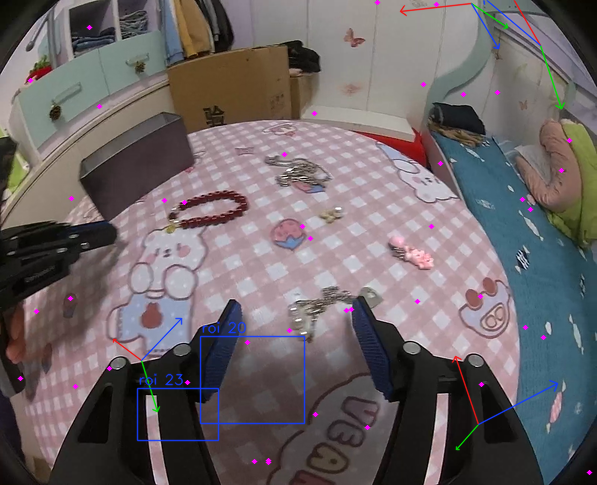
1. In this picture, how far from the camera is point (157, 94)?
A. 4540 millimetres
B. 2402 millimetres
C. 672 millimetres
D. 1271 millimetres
C
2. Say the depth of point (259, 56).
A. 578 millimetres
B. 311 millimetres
A
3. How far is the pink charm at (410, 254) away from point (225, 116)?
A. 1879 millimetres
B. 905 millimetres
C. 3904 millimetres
B
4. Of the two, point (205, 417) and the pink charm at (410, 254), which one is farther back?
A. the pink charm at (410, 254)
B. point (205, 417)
A
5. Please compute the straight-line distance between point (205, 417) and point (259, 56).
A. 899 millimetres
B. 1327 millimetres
A
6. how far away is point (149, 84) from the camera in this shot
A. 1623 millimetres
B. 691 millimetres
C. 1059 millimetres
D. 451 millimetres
B
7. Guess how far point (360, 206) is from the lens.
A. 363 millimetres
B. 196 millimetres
B
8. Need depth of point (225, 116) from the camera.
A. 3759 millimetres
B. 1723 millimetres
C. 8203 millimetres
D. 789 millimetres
D
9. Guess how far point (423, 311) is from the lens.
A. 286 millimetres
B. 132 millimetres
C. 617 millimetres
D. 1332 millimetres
B
